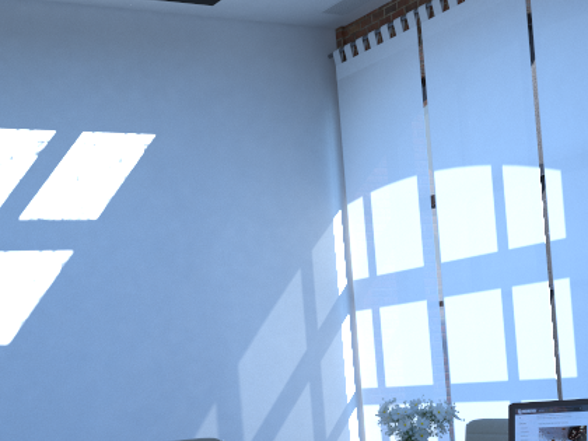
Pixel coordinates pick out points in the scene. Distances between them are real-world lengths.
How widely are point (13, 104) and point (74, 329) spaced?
162cm

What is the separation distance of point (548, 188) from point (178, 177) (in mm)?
3034

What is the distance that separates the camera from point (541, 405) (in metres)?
3.53

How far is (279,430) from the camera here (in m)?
9.63

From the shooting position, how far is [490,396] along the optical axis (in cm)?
832

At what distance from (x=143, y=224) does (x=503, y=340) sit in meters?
2.86

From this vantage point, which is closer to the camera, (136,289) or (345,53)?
(136,289)

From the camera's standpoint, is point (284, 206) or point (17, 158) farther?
point (284, 206)

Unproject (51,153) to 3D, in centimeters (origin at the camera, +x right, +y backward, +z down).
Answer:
(-169, -915, -46)

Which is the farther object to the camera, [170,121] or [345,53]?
[345,53]

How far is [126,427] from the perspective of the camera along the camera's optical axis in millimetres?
9096

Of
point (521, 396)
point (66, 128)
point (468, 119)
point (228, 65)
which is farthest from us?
point (228, 65)

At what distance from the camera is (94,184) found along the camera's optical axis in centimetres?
926

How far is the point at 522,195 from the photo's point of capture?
8003 millimetres

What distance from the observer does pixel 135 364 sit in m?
9.19

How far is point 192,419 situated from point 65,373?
3.29 feet

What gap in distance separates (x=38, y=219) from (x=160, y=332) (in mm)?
1176

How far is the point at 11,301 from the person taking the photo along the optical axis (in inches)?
349

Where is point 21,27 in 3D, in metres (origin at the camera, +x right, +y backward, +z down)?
(-1.88, -9.20, -1.33)

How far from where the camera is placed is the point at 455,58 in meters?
8.69

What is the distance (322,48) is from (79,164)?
2282 mm

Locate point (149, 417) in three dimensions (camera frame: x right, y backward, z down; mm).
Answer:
(-1054, -9179, 1445)

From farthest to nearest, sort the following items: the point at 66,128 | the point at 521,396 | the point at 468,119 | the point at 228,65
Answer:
the point at 228,65
the point at 66,128
the point at 468,119
the point at 521,396
